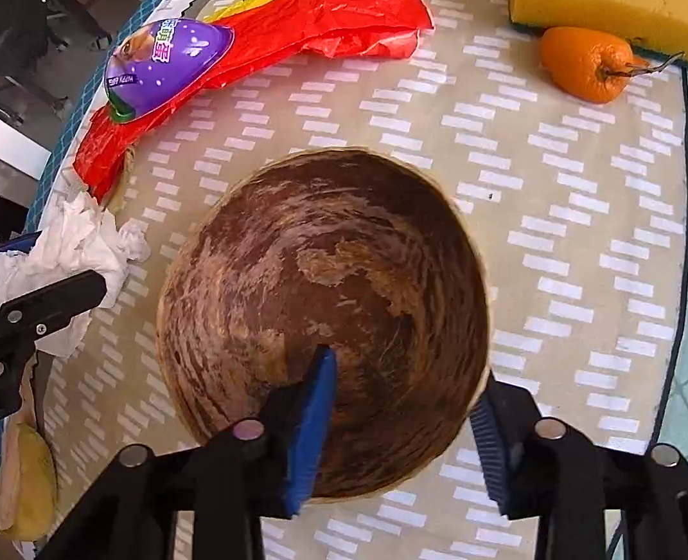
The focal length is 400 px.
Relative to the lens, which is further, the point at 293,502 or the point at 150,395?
the point at 150,395

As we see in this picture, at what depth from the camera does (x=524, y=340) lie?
119 mm

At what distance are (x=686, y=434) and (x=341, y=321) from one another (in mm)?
135

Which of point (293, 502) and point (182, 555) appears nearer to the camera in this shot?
point (293, 502)

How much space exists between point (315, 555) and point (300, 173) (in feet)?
0.441

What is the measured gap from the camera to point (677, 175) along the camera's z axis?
11.1cm

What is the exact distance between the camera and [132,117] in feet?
0.475

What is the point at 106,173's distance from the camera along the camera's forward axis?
0.159 metres

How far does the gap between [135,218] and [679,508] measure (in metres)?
0.223

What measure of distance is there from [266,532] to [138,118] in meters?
0.175

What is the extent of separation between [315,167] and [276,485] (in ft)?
0.274

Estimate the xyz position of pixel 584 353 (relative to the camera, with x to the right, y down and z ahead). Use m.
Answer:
(0.079, 0.026, 0.113)

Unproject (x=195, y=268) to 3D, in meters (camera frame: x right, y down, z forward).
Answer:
(-0.046, -0.003, 0.117)

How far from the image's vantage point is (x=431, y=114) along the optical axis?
0.144 m

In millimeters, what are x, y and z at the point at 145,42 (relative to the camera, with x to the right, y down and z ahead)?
(-86, -94, 126)

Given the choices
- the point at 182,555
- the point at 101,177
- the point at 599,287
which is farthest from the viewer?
the point at 101,177

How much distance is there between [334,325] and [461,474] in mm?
67

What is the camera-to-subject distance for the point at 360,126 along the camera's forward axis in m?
0.151

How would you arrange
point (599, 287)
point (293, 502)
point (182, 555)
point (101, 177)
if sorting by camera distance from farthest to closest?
point (101, 177)
point (182, 555)
point (599, 287)
point (293, 502)

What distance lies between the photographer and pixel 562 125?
12.9 cm

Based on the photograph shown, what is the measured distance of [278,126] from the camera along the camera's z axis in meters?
0.162

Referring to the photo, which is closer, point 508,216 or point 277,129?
point 508,216

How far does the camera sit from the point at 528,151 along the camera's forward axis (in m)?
0.131
